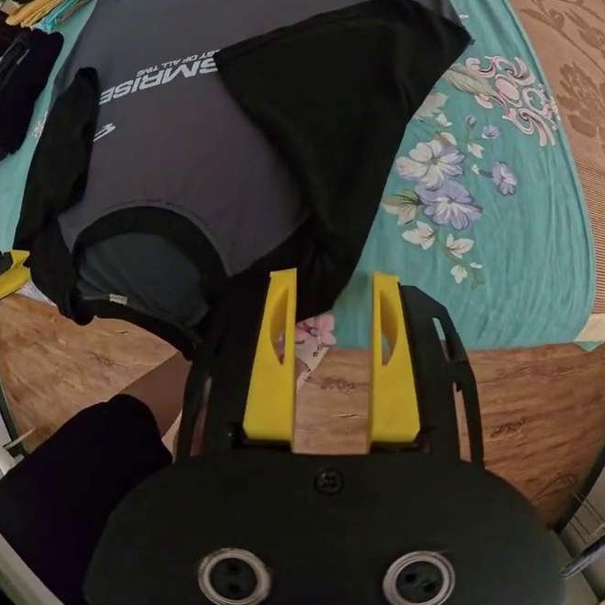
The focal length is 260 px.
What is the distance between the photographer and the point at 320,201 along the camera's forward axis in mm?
211

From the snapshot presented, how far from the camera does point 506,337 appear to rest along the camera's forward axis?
0.731 ft

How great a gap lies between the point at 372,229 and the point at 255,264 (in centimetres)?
11.4

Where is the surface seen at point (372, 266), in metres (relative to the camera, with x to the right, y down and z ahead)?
(0.064, -0.033, 0.231)

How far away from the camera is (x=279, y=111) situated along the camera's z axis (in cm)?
21.9

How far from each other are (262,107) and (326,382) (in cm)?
96.7

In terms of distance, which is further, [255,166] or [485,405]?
[485,405]

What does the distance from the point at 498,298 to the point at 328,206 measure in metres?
0.190

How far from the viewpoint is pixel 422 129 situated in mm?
214

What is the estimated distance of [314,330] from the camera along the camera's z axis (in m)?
0.258

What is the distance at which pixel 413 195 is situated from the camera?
220 mm

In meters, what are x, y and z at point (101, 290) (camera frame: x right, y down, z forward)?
(-0.265, -0.011, 0.286)

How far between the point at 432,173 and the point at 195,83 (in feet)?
1.031

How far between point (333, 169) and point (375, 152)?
43mm

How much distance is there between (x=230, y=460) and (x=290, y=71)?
33.4cm

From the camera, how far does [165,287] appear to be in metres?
0.265

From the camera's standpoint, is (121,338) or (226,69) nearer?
(226,69)

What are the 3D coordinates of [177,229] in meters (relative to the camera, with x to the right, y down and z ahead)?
(-0.133, -0.075, 0.251)

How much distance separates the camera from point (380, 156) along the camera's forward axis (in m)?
0.204

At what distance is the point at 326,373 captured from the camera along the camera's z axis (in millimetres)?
1017

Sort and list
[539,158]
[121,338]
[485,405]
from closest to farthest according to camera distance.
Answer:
[539,158]
[485,405]
[121,338]

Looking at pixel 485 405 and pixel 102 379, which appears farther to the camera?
pixel 102 379

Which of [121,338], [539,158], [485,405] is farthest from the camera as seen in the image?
[121,338]
